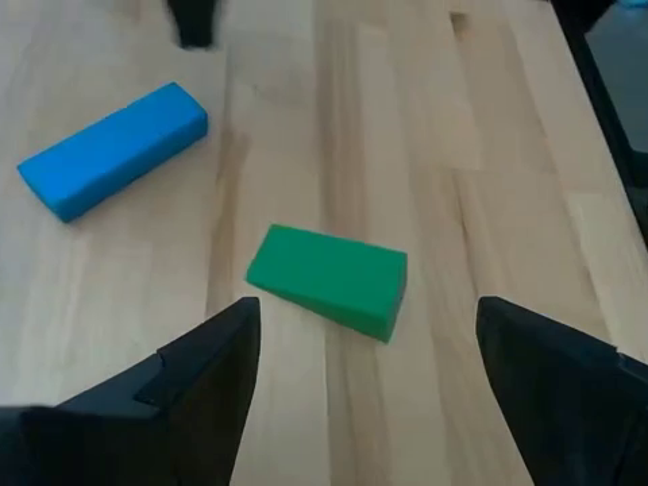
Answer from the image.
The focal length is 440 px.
<question>I need the width of the green block at (x=338, y=276).</question>
<answer>The span of the green block at (x=338, y=276) from edge to edge is 1.3in.</answer>
<question>Set the gripper width for the shorter blue block at (x=115, y=150): how wide is it?</question>
<answer>The shorter blue block at (x=115, y=150) measures 1.1in across.</answer>
<question>Roughly how long would you say the green block at (x=338, y=276) is?</question>
<answer>Lengthwise, the green block at (x=338, y=276) comes in at around 2.4in.</answer>
<question>Determine the length of the shorter blue block at (x=115, y=150).</question>
<answer>Tip to tip, the shorter blue block at (x=115, y=150) measures about 2.9in.</answer>
